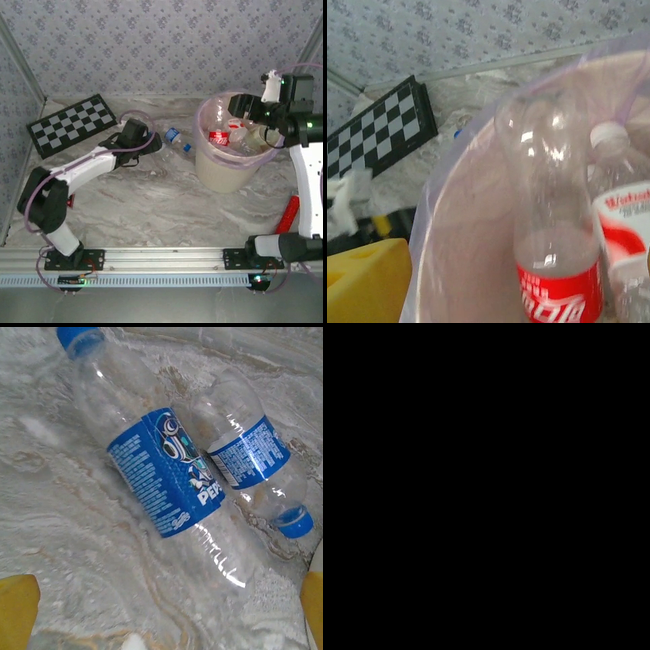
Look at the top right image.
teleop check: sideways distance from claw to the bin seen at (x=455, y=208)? left 0.054 meters
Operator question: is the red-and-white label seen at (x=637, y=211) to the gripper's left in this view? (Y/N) N
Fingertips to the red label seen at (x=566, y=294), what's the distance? around 0.125 meters
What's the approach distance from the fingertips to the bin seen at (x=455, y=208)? around 0.112 meters
